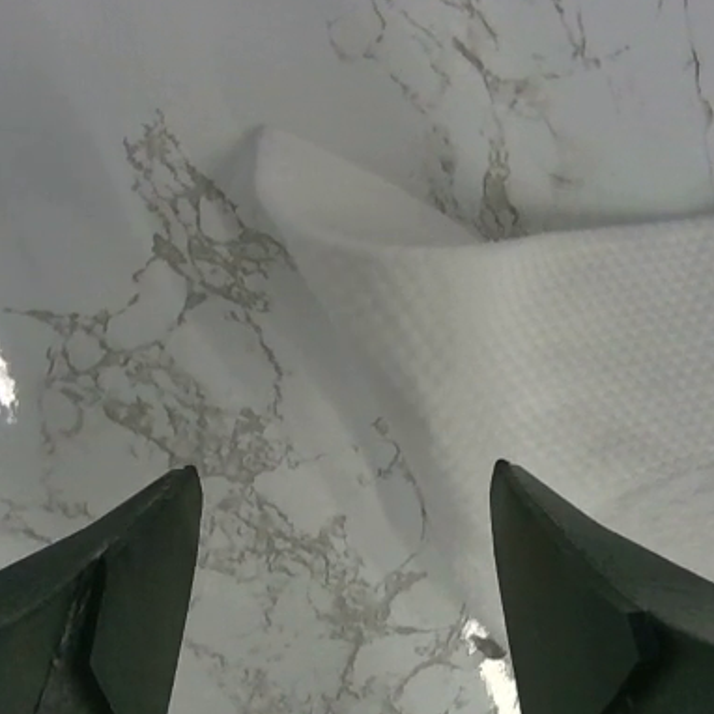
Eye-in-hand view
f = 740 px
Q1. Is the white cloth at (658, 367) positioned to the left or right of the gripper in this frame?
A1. It's right for the white cloth at (658, 367).

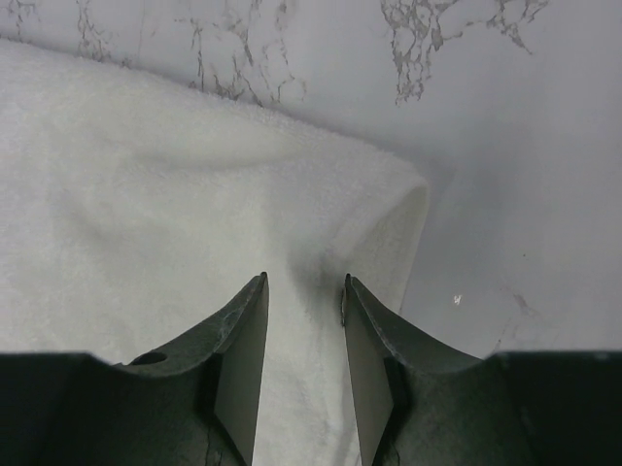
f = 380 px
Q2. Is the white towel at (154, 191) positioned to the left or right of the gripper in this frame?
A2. It's left for the white towel at (154, 191).

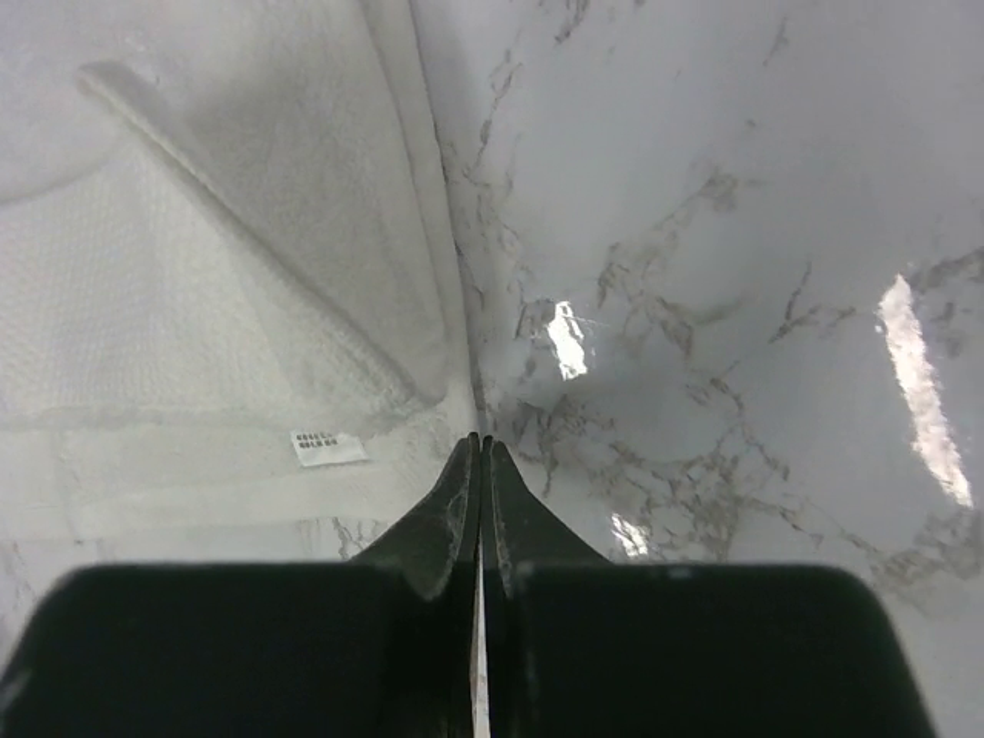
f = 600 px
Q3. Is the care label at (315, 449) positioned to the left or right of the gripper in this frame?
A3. It's left for the care label at (315, 449).

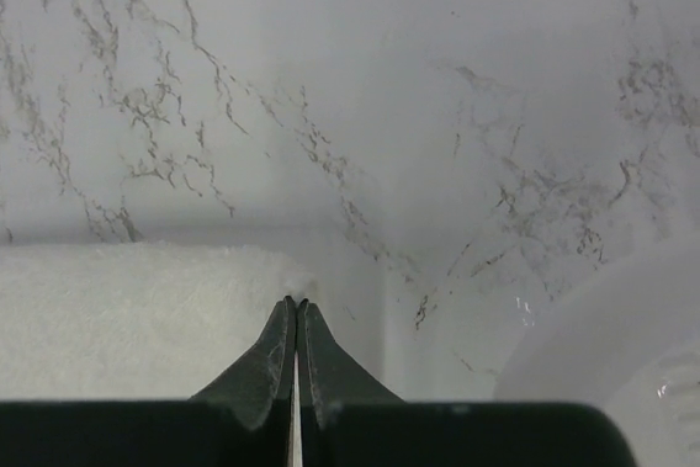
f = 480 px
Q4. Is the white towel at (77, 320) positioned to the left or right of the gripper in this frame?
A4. It's left for the white towel at (77, 320).

